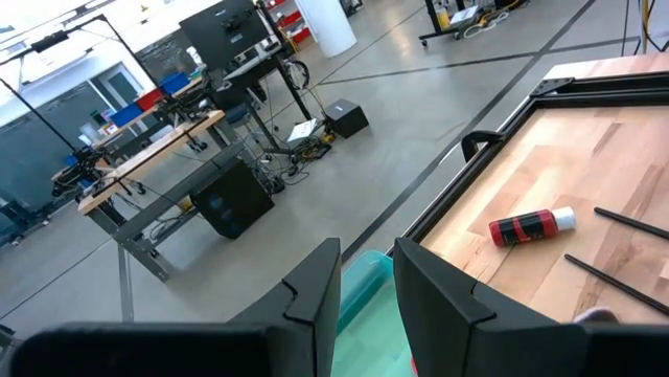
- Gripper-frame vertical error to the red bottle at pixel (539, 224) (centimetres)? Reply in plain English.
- The up/down move of the end effector in its own frame that lines it up with the red bottle at pixel (539, 224) is 12.8 centimetres down.
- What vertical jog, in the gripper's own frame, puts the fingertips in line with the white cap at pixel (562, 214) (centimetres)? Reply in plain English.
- The up/down move of the end effector in its own frame that lines it up with the white cap at pixel (562, 214) is 11.4 centimetres down.
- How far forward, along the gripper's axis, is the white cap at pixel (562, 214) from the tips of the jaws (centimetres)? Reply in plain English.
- Along where the gripper points, the separation between its tips and the white cap at pixel (562, 214) is 29.0 centimetres.
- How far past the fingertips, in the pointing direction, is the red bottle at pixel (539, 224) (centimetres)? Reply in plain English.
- Along where the gripper points, the separation between its tips and the red bottle at pixel (539, 224) is 28.9 centimetres.
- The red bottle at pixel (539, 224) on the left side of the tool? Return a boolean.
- false
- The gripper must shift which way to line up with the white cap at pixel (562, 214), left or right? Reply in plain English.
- Relative to the gripper, the white cap at pixel (562, 214) is on the right.
